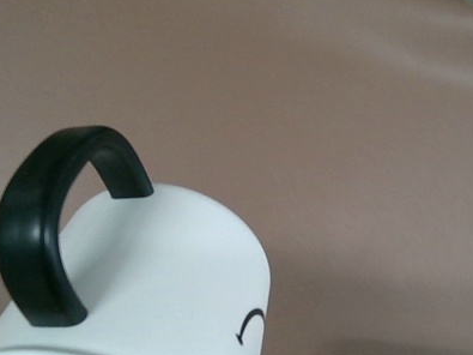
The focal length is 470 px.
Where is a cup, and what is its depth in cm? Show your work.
Pixel: (165, 266)
Endpoints: (6, 284), (260, 345)
Size in pixels = sqrt((260 - 6)^2 + (345 - 284)^2) = 261 px
Actual size: about 7.9 cm
Depth = focal length * actual size / size in pixels = 470 * 7.9 / 261 = 14.2 cm
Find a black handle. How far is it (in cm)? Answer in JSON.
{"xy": [26, 248], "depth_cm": 11.2}
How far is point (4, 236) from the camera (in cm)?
11.2
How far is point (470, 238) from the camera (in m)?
0.475
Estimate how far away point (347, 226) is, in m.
0.452
